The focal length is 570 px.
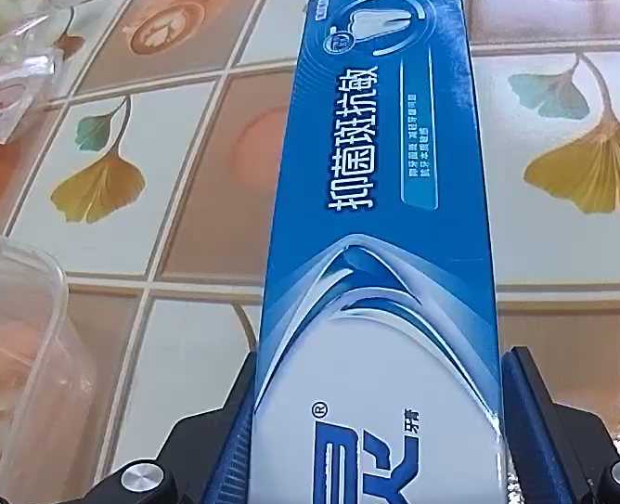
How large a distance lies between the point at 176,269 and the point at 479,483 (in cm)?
13.3

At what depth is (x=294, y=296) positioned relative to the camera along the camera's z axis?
109 mm

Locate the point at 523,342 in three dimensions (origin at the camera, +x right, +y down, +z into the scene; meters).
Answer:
(0.054, 0.024, 0.137)

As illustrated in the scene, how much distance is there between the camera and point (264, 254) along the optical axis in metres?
0.180

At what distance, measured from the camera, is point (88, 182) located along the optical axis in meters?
0.231

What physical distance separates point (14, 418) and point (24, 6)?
0.231 m

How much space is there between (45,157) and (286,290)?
19.6 cm

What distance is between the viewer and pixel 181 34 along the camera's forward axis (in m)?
0.263

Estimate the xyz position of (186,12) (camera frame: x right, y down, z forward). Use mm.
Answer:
(-67, -122, 272)

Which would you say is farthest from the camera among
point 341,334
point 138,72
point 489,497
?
point 138,72

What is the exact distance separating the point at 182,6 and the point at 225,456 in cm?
25.4

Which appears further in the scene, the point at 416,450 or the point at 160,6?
the point at 160,6

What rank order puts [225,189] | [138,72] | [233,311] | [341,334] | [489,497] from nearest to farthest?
[489,497], [341,334], [233,311], [225,189], [138,72]

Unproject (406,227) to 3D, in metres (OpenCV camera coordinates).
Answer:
(0.018, -0.005, 0.109)

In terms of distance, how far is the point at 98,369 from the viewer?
182 mm

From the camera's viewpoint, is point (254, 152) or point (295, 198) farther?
point (254, 152)

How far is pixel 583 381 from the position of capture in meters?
0.126

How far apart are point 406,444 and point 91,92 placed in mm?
245

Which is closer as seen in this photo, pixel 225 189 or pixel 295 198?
pixel 295 198

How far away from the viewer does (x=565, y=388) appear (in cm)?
12.7

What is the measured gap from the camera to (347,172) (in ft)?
0.392

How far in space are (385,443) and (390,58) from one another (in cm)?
9.0

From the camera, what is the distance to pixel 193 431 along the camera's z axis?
9.4cm
